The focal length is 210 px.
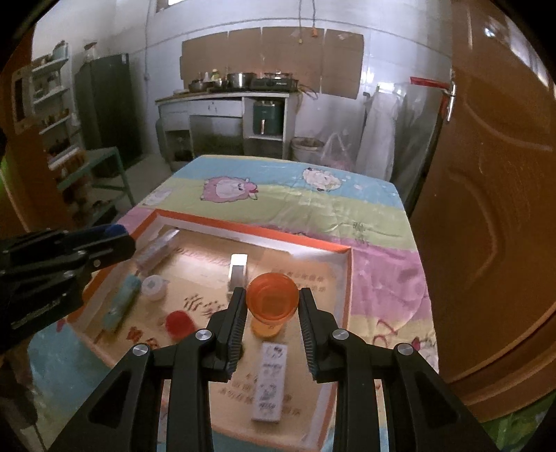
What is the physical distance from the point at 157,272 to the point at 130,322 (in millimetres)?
78

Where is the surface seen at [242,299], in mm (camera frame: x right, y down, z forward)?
(-17, 32, 108)

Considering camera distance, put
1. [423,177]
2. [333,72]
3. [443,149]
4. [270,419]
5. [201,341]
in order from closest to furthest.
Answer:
[201,341], [270,419], [443,149], [423,177], [333,72]

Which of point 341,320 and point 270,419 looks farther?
point 341,320

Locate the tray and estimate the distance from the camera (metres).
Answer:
(250,232), 0.281 metres

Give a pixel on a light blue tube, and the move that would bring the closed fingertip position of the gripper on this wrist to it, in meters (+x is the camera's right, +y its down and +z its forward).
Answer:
(121, 306), offset (-0.182, 0.045, 0.069)

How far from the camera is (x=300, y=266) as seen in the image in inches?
10.55

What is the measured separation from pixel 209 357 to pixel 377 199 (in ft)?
1.424

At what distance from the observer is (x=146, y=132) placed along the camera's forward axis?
217.4 centimetres

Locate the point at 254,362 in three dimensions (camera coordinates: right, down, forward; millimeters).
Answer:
(-19, 118, 180)

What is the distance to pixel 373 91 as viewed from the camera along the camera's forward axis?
4.623 ft

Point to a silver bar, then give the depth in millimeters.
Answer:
(238, 273), 232 millimeters

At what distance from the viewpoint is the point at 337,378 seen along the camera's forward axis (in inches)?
2.61

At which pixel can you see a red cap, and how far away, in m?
[179,323], 0.190 m

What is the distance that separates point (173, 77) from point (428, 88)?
238.2cm

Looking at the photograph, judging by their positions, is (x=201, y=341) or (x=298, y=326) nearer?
(x=201, y=341)

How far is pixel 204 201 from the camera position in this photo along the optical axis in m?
0.383

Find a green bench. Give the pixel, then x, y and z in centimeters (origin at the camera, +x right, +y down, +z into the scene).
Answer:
(117, 159), at (-112.9, -56.6, 117.1)

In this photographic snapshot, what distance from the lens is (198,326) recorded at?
7.95 inches

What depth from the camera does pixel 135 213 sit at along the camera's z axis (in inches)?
13.86

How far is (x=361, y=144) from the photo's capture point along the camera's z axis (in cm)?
123.2

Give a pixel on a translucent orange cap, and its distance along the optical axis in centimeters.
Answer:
(271, 301), 11.3 centimeters

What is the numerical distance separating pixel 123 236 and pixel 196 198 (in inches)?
10.96
